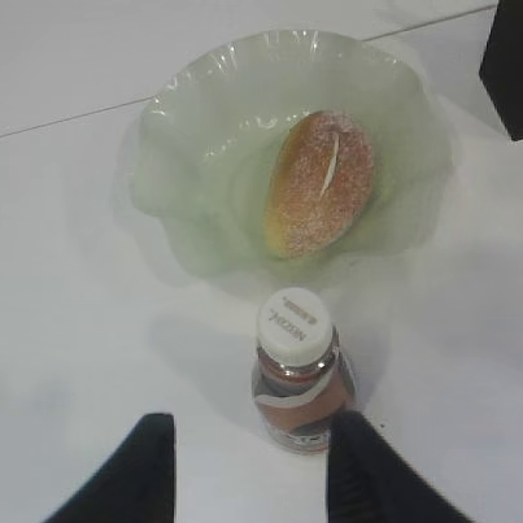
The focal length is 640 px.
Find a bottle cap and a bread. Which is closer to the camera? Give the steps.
Bottle cap: at (293, 321), depth ~ 26.4 cm
Bread: at (322, 175), depth ~ 41.3 cm
Comparison: 26.4 < 41.3
Closer to the camera: bottle cap
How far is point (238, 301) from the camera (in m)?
0.45
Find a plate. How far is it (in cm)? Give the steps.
Pixel: (213, 130)
Edge pixels: (138, 144), (450, 168)
Size in pixels = sqrt((450 - 138)**2 + (168 - 144)**2) = 313 px
Physical size ~ 23.1 cm
Depth = focal length * physical size / size in pixels = 640 * 23.1 / 313 = 47.2 cm
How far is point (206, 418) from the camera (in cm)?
42.0
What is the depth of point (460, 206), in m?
0.46
